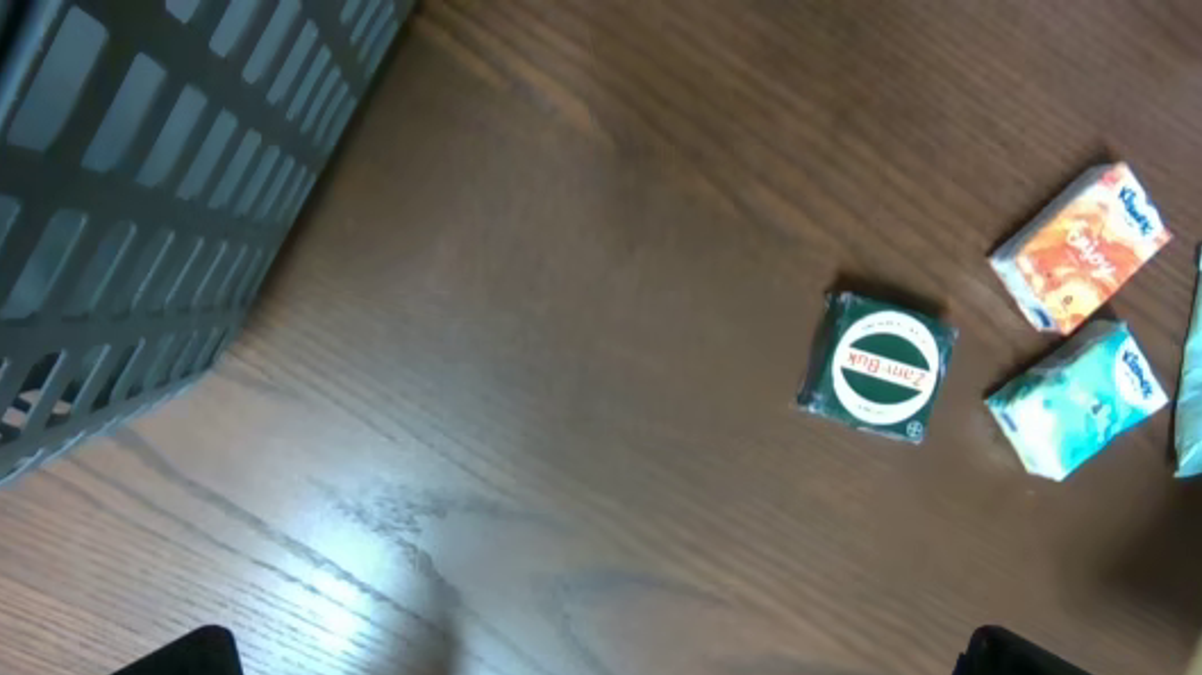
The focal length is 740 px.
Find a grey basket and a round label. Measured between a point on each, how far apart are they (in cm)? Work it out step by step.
Grey basket: pixel (130, 157), depth ≈ 17.1 cm
Round label: pixel (889, 355), depth ≈ 36.3 cm
Difference in the image plane ≈ 25.6 cm
Depth difference = 36.3 - 17.1 = 19.2 cm
Distance = √(difference in the image plane² + depth difference²) = √(25.6² + 19.2²) = 32.0 cm
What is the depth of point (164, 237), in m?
0.214
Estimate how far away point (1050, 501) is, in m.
0.409
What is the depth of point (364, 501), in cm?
37.6
